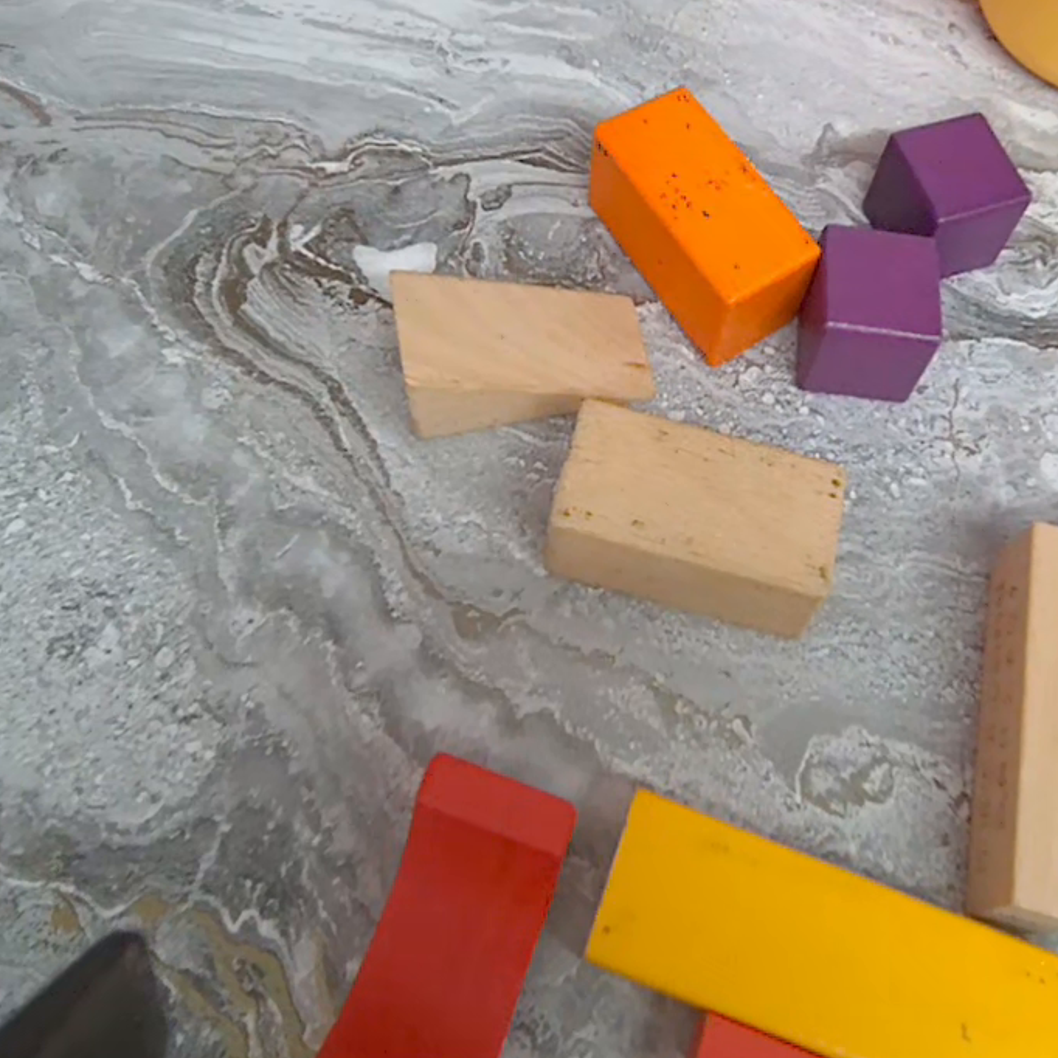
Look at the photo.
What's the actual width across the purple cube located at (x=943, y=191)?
about 4.0 cm
